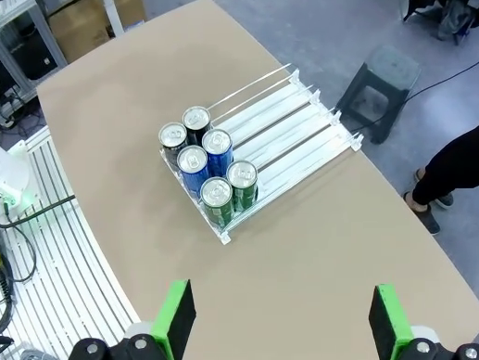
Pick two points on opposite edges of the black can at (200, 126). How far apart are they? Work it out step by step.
Actual size ≈ 4.7 cm
Endpoints: (185, 126), (210, 126)
Apparent size = 210 - 185 = 25 px
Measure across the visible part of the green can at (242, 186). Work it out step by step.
Actual size ≈ 4.2 cm
Endpoints: (232, 186), (257, 186)
Apparent size = 257 - 232 = 25 px
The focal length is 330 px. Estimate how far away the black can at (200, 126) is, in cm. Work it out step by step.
Depth = focal length × actual size / apparent size = 330 × 4.7 / 25 = 62.0 cm
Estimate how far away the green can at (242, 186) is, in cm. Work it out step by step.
Depth = focal length × actual size / apparent size = 330 × 4.2 / 25 = 55.4 cm
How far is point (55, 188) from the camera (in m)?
0.787
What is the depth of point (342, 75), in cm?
194.2
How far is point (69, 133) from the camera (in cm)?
70.4
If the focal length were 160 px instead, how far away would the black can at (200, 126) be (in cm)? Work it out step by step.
Depth = focal length × actual size / apparent size = 160 × 4.7 / 25 = 30.1 cm
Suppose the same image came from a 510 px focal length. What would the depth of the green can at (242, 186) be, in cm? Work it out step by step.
Depth = focal length × actual size / apparent size = 510 × 4.2 / 25 = 85.7 cm
